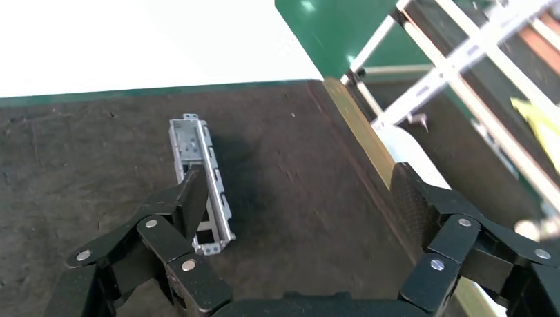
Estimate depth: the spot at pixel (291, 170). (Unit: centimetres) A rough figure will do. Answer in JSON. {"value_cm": 34}
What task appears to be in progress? The gripper appears to be positioned with its jaws open to pick up a part from the work surface.
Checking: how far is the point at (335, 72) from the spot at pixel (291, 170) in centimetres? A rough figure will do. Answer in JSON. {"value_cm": 161}
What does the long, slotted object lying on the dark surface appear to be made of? Silver-coloured metal
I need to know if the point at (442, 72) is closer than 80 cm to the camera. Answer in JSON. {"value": true}
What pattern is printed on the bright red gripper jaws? The gripper jaws are black, not red.
